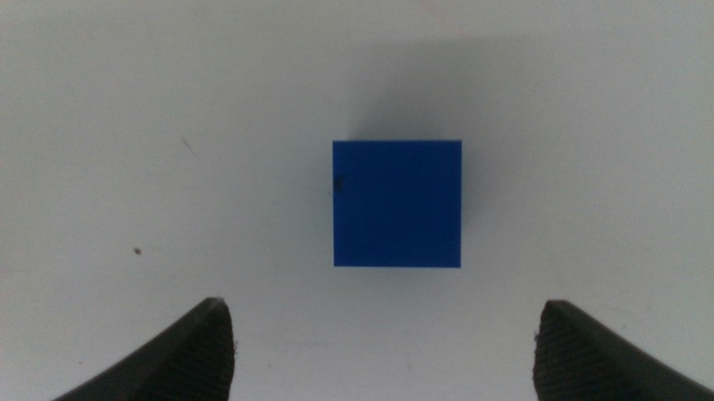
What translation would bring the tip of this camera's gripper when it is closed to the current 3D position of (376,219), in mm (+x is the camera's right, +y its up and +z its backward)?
(3, 26, -73)

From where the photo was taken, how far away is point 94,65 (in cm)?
25.0

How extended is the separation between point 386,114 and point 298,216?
0.066 m

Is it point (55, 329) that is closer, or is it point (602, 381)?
point (602, 381)

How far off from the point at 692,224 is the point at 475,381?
0.124 m

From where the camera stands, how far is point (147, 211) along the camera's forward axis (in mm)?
254

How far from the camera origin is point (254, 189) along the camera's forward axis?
9.79 inches

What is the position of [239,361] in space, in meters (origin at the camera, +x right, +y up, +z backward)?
(-0.056, -0.081, -0.257)

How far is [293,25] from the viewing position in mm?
241

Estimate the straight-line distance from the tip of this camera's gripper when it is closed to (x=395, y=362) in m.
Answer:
0.141

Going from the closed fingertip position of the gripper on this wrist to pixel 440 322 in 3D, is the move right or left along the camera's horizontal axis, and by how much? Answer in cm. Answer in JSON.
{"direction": "right", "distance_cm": 3.7}

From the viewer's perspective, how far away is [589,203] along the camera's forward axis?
235mm

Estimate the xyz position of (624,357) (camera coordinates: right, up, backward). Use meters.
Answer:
(0.048, -0.027, -0.089)

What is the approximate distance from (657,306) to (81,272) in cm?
28.3

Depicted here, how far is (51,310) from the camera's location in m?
0.263

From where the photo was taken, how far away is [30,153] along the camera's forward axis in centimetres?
25.6

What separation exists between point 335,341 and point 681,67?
205 millimetres

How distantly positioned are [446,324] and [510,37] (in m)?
0.139

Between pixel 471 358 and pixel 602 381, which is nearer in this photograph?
pixel 602 381

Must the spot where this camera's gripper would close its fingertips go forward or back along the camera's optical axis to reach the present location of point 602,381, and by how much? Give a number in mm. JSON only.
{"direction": "back", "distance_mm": 30}

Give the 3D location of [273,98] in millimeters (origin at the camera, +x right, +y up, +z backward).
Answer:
(-37, 51, -244)

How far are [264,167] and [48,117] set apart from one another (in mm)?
112

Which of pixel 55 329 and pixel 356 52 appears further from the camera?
pixel 55 329

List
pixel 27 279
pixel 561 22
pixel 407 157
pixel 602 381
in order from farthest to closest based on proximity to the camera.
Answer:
pixel 27 279 → pixel 561 22 → pixel 407 157 → pixel 602 381

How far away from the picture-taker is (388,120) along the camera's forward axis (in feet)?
0.787

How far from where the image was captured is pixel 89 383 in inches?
3.18

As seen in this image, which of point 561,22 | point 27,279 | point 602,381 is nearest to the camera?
point 602,381
